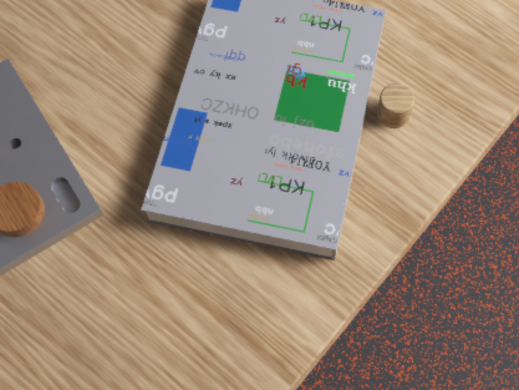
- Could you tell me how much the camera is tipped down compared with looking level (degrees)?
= 67
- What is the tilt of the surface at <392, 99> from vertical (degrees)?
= 90
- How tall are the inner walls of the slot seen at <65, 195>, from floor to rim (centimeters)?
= 0.7
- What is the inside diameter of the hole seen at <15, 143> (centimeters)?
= 0.9
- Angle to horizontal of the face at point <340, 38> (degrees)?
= 0
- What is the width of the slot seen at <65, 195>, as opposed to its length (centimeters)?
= 1.4
